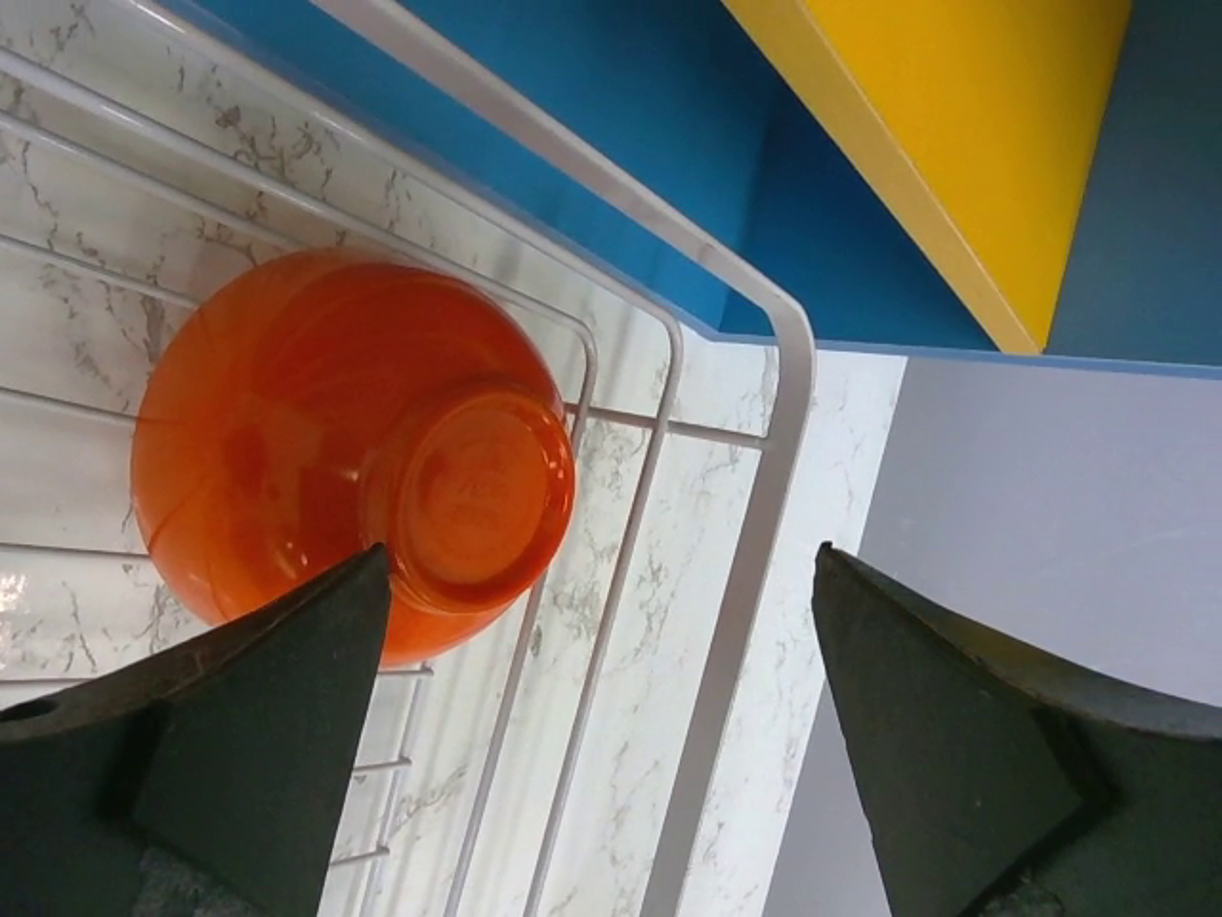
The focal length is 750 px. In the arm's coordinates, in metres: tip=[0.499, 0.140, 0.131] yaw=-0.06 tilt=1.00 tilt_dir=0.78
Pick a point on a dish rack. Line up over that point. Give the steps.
Dish rack: at (405, 37)
Going straight down, the gripper lands at: (498, 533)
Gap right in the image ≈ -0.042 m
Gap up in the image ≈ 0.086 m
Image right, in the arm's axes = (cos(yaw), sin(yaw)) = (cos(-0.06), sin(-0.06)) = (0.998, -0.060)
Image up, in the arm's axes = (-sin(yaw), cos(yaw)) = (0.060, 0.998)
Move = gap right · image right + gap up · image up = -0.042 · (0.998, -0.060) + 0.086 · (0.060, 0.998) = (-0.037, 0.088) m
New position = tip + move = (0.499, 0.140) + (-0.037, 0.088) = (0.462, 0.228) m
Distance to move = √((-0.037)² + 0.088²) = 0.095 m
Lined up already (within 0.02 m)? 0.095 ≥ 0.02, so no
